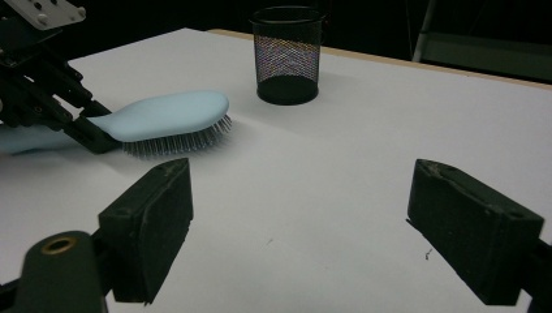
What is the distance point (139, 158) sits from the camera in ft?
0.910

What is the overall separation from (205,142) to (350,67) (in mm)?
282

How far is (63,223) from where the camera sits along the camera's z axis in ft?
0.707

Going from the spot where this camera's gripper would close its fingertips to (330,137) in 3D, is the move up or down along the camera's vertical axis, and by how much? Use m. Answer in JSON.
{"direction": "up", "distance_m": 0.029}

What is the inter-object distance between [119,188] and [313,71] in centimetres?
24.3

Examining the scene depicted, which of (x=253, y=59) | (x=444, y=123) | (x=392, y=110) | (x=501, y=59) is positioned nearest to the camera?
(x=444, y=123)

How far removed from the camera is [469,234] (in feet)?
0.234

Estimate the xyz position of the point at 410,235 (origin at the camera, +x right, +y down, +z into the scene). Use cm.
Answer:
(9.6, 5.5, 19.8)

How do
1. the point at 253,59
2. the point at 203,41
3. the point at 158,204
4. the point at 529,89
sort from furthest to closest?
1. the point at 203,41
2. the point at 253,59
3. the point at 529,89
4. the point at 158,204

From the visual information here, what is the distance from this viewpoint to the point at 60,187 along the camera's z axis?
0.248 meters

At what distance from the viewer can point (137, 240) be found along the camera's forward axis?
2.44 inches

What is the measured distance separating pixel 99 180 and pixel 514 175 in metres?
0.367

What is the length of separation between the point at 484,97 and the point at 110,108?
0.478m

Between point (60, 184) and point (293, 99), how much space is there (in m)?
0.255

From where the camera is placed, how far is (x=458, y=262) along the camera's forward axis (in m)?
0.076

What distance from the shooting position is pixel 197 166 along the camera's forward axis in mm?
266

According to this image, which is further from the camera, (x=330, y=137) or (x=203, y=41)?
(x=203, y=41)

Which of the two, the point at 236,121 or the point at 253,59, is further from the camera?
the point at 253,59

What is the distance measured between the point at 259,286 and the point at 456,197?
0.133 metres

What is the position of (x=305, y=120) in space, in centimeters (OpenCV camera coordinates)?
(3.5, -4.2, 32.5)

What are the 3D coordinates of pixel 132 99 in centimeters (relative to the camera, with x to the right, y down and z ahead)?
(-19.2, -7.7, 37.9)

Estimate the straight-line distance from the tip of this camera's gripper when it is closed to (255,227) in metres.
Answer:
0.108

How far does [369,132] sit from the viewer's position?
11.87 inches

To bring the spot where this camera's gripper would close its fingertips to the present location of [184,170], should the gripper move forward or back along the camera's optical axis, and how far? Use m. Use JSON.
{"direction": "back", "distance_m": 0.025}

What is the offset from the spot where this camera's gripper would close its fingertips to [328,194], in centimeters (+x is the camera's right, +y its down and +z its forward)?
(3.5, 2.3, 11.9)

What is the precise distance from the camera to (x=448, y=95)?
362 mm

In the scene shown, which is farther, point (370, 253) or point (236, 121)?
point (236, 121)
